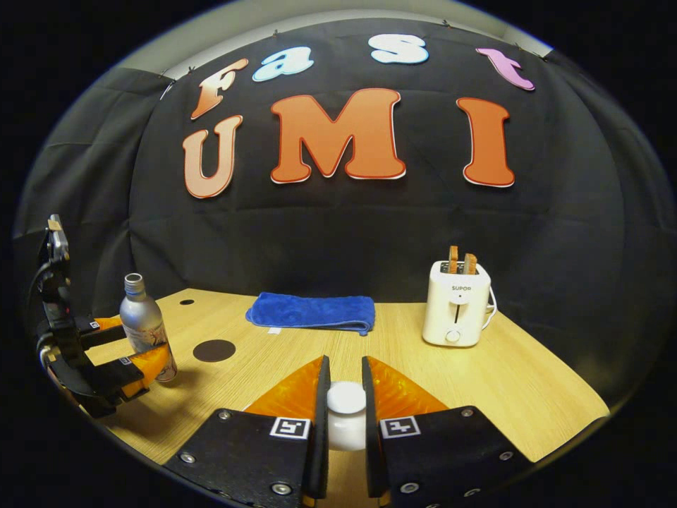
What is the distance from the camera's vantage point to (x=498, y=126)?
1.262 feet

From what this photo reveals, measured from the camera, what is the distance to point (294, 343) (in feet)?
1.435

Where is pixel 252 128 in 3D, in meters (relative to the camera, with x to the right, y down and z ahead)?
(-0.258, -0.430, 0.540)

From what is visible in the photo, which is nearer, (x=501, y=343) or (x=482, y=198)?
(x=501, y=343)

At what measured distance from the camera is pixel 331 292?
25.67 inches

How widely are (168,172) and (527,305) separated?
4.470ft

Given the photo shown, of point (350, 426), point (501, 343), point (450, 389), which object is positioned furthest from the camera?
point (501, 343)

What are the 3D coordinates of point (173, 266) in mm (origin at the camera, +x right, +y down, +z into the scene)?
(-627, 47, 682)

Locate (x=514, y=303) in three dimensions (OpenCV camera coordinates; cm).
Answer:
(53.1, 16.4, 51.0)

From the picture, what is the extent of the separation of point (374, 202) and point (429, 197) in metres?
0.141

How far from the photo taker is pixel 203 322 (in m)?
0.506

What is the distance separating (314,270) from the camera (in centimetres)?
64.1

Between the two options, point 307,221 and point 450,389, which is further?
point 307,221

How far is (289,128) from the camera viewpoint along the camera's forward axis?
0.526m

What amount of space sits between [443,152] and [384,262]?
36.9cm

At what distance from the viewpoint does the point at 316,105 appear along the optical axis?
49.2 centimetres

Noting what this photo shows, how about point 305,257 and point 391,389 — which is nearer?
point 391,389

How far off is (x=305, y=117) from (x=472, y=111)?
17.92 inches

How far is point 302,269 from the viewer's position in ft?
2.128

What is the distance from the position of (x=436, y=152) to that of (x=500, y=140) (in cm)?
19.7

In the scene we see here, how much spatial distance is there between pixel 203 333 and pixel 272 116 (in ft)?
2.275

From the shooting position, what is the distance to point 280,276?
671mm

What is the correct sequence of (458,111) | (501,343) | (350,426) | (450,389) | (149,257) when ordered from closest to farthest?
(350,426) → (450,389) → (501,343) → (458,111) → (149,257)
